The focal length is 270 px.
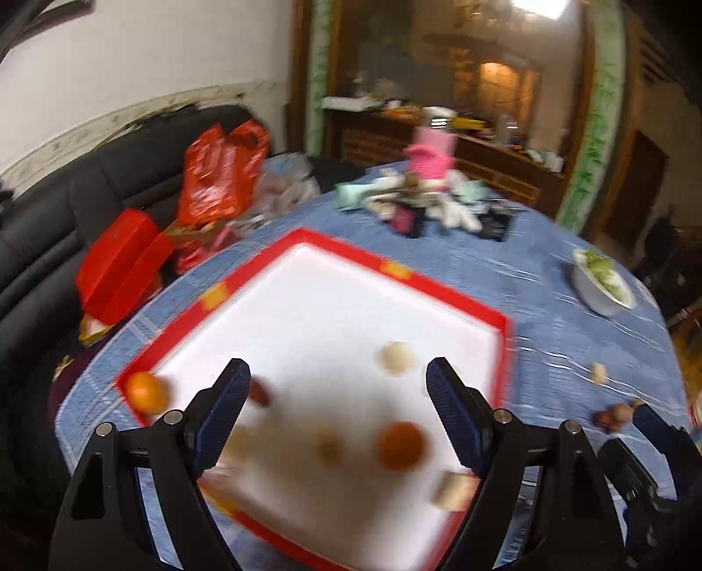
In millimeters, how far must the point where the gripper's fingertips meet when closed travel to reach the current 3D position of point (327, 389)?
79

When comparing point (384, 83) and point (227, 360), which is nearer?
point (227, 360)

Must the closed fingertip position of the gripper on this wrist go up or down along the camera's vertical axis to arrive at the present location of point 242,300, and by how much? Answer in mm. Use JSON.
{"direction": "up", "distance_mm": 23}

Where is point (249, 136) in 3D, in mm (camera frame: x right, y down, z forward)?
(-253, -437, 665)

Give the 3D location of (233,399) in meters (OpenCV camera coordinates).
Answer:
(-0.038, 0.041, 0.089)

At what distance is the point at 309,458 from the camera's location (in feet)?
0.51

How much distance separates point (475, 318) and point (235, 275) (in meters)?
0.25

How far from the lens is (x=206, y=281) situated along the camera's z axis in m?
0.27

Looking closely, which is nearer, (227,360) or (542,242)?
(227,360)

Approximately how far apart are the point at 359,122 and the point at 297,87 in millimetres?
491

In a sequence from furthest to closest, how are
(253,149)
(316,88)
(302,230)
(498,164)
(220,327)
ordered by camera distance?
(316,88) → (498,164) → (253,149) → (302,230) → (220,327)

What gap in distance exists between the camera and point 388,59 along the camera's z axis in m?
1.05

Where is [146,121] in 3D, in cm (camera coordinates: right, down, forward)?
(-82.2, -71.7, 77.7)

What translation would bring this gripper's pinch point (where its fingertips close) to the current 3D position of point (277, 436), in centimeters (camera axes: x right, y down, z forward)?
(-4.2, 6.9, 3.5)

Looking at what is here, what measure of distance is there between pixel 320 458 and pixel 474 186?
0.57 metres

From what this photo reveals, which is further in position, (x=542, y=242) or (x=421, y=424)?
(x=542, y=242)

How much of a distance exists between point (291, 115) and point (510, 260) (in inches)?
59.83

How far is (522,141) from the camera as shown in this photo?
91.0 cm

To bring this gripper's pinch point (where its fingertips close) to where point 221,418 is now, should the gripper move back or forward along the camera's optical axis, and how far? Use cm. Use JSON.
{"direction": "back", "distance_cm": 5.3}

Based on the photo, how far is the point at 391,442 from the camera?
0.482ft

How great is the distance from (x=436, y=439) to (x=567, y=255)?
1.651 feet

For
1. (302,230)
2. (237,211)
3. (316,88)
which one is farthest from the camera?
(316,88)

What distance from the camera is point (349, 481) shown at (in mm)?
146

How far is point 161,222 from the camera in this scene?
82.1 cm

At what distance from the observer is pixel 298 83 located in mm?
1213

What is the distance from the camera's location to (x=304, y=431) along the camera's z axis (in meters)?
0.17

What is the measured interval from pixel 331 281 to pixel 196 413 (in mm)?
224
